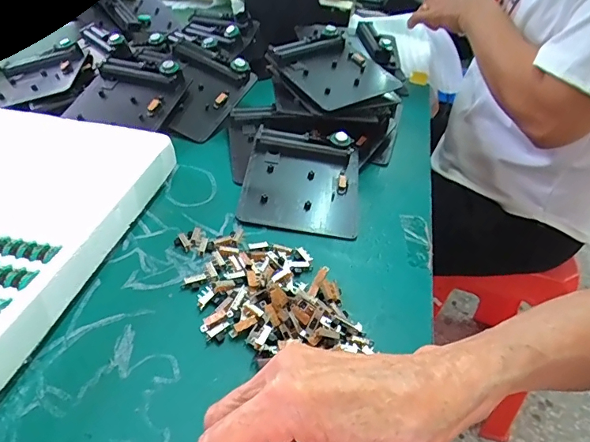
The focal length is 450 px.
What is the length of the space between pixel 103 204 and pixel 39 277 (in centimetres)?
7.9

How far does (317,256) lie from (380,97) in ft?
0.791

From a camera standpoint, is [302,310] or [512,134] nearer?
[302,310]

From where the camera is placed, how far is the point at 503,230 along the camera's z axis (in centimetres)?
76.2

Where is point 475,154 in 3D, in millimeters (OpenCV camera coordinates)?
(308, -114, 764)

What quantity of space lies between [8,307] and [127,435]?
10.3 cm

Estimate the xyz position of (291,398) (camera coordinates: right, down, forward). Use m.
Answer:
(-0.002, 0.073, 0.183)

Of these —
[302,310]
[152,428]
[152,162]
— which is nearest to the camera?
[152,428]

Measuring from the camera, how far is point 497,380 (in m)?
0.211

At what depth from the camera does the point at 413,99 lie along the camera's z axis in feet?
2.240

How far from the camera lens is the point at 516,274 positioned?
80.8 cm

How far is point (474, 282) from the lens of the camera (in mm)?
851

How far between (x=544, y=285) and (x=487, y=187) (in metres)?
0.238

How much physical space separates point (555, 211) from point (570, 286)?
210 millimetres

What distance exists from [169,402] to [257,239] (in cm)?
15.4

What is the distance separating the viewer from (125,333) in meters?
0.298

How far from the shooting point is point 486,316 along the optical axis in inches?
54.03

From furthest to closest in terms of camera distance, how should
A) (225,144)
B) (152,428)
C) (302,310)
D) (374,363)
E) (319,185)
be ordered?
(225,144)
(319,185)
(302,310)
(152,428)
(374,363)

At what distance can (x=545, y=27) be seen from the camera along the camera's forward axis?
0.677m

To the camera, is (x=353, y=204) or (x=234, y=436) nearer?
(x=234, y=436)

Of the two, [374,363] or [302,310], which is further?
[302,310]

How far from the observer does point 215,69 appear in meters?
0.561

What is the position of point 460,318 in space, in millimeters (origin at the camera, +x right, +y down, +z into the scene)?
(525, 310, 1428)
